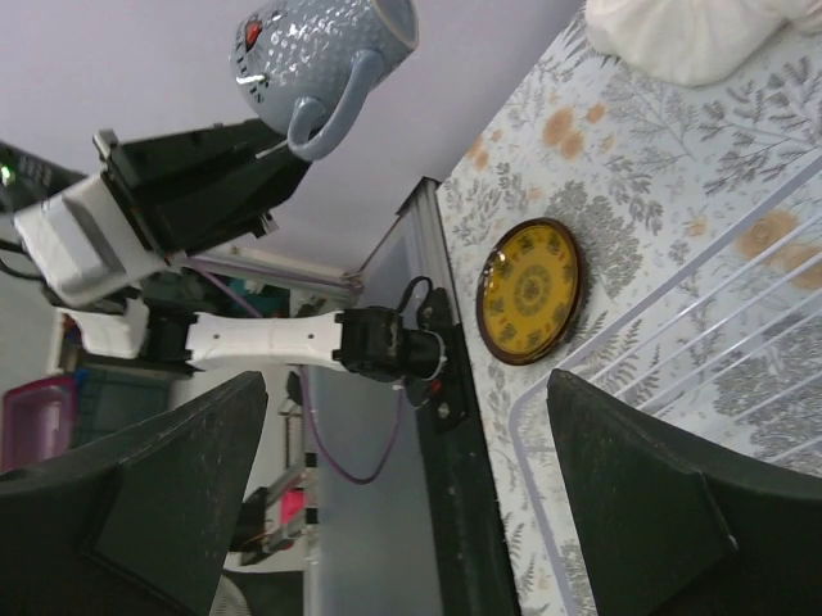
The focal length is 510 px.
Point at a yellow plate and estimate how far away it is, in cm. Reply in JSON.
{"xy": [529, 294], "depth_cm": 53.8}
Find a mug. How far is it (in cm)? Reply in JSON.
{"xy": [310, 58], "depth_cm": 26.4}
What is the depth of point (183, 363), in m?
0.61
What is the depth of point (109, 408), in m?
2.22
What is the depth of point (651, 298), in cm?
41.3
